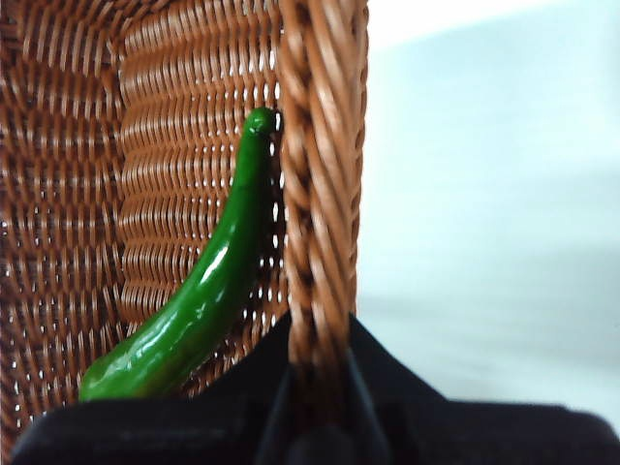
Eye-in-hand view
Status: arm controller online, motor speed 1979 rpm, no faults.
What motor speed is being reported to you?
1979 rpm

Tell me if the basket @ column 320, row 194 is farther away than the glossy dark green tapering cucumber @ column 204, row 292. Return JSON.
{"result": false}

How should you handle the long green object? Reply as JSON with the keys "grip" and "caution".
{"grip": "close gently around the middle", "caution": "its shiny surface may be slippery, so avoid squeezing too hard"}

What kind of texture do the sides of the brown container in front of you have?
They have a woven, ribbed wicker texture.

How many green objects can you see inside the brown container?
You can see one green object inside it.

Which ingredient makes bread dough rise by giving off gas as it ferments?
Yeast

